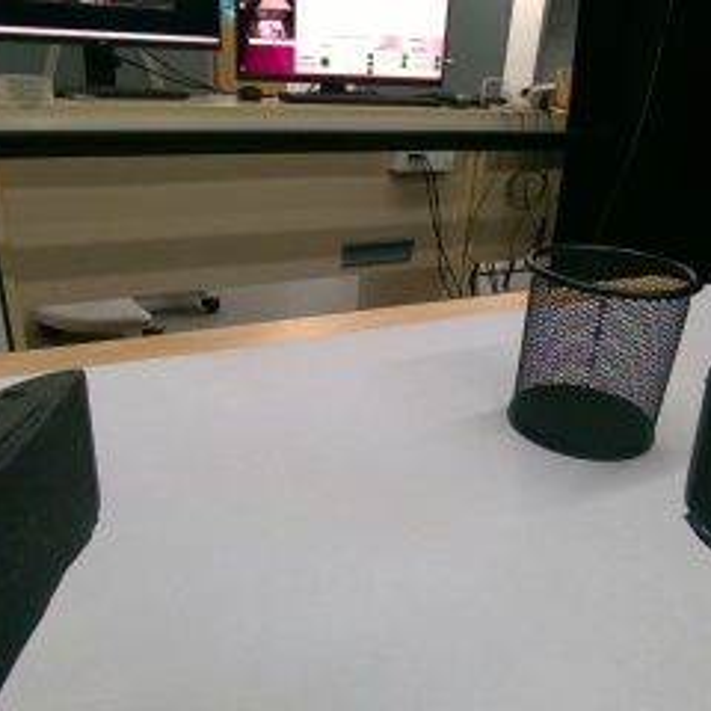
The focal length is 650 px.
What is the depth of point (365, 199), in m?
1.62
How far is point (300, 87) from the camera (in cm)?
177.6
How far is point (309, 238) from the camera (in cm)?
161.3
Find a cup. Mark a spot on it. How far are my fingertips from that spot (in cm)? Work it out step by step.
Where the fingertips would meet: pixel (376, 397), depth ~ 11.4 cm
Cup: pixel (608, 291), depth ~ 31.0 cm
Forward = object depth - fingertip depth = 31.0 - 11.4 = 19.6 cm
Right of the fingertips ~ 12.9 cm
Down from the fingertips ~ -3.8 cm
Distance = sqrt(forward**2 + right**2 + down**2) = sqrt(19.6**2 + 12.9**2 + (-3.8)**2) = 23.8 cm
